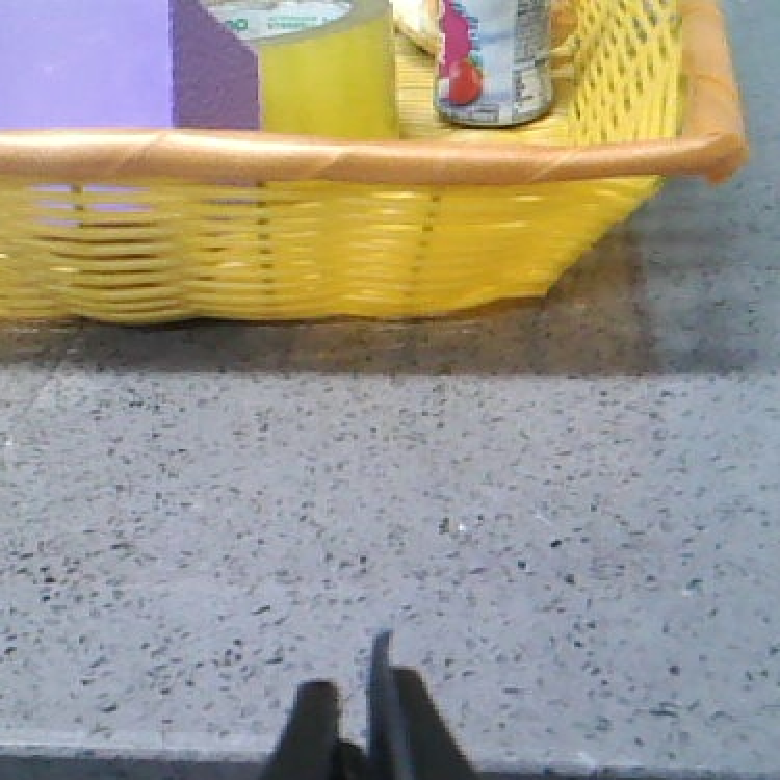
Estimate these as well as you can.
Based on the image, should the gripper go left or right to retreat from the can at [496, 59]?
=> left
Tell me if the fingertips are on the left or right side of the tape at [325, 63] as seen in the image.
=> right
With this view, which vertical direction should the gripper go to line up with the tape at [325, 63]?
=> up
